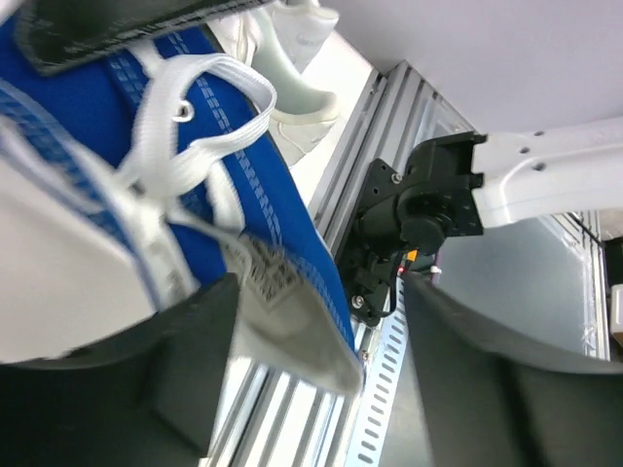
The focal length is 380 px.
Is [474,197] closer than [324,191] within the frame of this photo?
Yes

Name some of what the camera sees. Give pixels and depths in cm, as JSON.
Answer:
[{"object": "black bracket", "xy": [413, 208], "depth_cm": 32.1}]

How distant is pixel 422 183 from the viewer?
1.023 feet

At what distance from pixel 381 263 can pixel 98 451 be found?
1.199 ft

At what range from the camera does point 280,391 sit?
323 millimetres

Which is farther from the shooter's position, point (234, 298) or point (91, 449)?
point (234, 298)

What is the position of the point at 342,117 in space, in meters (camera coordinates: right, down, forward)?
(0.031, -0.145, 0.469)

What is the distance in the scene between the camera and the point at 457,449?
0.089 m

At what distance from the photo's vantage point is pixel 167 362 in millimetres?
83

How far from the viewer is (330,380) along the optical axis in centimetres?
18.5

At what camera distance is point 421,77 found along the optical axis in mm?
598

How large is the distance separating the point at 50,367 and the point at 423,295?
0.095 m

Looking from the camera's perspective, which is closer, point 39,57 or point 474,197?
point 39,57

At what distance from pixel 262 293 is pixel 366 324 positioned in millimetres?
231

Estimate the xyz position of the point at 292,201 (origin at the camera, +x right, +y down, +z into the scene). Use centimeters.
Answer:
(-1.0, -1.4, 15.9)

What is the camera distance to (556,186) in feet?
0.868

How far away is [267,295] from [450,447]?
0.341ft

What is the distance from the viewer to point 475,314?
0.099m
